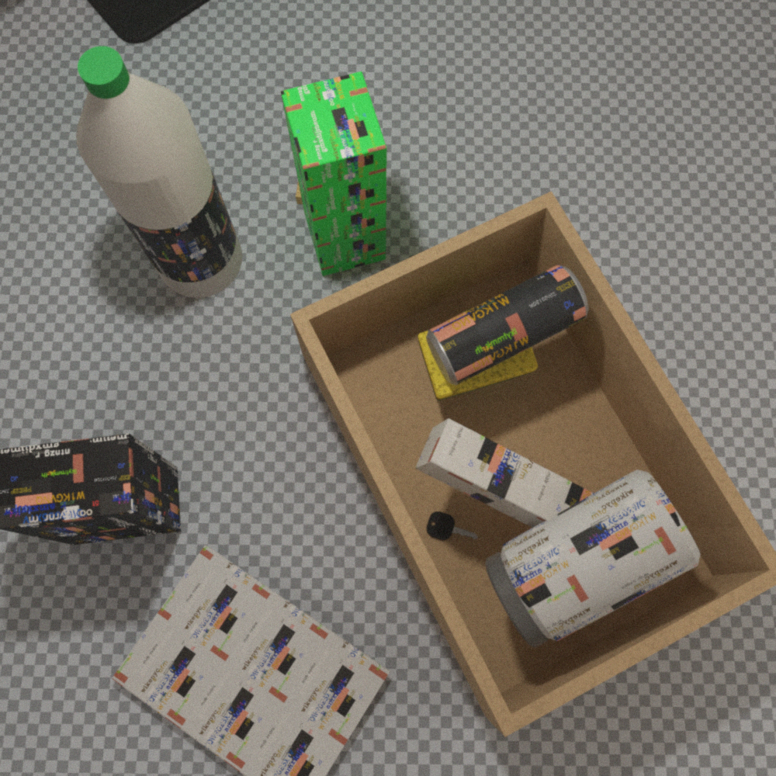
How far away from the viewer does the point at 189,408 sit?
807mm

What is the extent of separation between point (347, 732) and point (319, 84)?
54.8cm

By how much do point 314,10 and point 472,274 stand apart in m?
0.38

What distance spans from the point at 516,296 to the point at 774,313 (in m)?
0.32

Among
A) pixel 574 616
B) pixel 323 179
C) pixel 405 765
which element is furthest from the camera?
pixel 405 765

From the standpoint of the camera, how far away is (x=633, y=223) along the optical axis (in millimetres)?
863

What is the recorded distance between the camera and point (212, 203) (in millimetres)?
709

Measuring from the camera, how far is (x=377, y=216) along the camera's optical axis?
0.75 metres

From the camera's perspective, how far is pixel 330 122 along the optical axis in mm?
649

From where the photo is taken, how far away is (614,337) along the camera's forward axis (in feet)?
2.38

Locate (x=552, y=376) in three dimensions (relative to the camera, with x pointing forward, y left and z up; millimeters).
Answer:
(815, -164, 11)

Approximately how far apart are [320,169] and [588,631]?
1.551 ft

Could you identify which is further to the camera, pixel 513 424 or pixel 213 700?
pixel 513 424

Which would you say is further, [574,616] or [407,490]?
[407,490]

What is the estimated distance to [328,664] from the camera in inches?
28.83

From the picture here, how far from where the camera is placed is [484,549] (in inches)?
30.33

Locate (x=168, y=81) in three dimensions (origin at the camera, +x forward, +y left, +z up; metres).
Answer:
(0.904, 0.242, 0.337)
